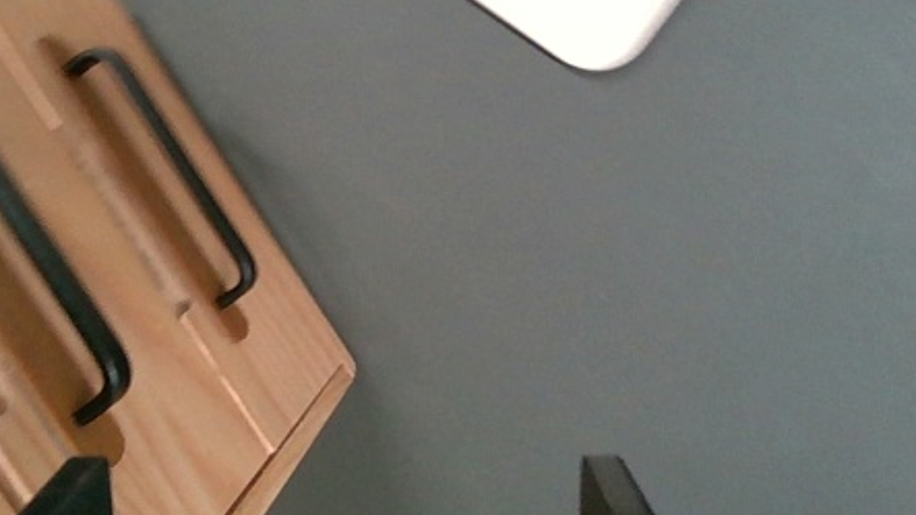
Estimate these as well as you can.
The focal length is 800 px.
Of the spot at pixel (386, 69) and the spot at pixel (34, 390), the spot at pixel (34, 390) is higher.
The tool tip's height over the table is 411 mm.
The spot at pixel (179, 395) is 208 mm above the table.
